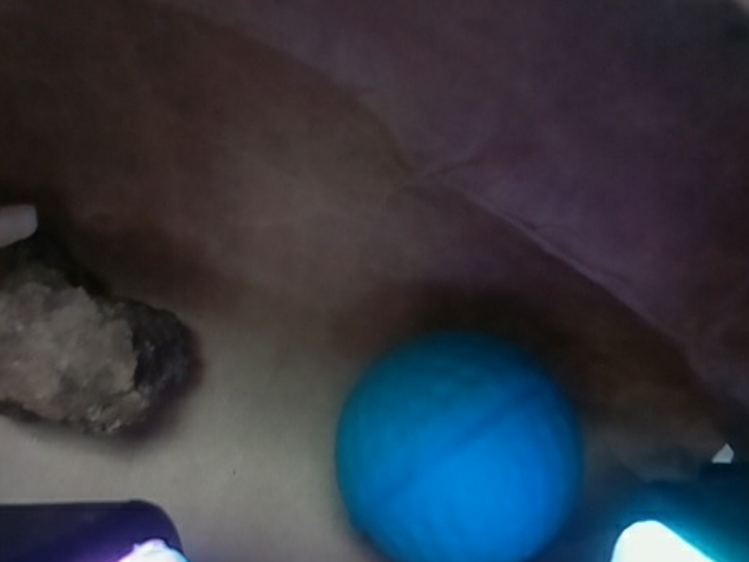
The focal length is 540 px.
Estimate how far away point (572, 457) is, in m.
0.085
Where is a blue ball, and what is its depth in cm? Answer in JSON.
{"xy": [459, 437], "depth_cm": 8.0}
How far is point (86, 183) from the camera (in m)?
0.097
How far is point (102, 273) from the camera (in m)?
0.106
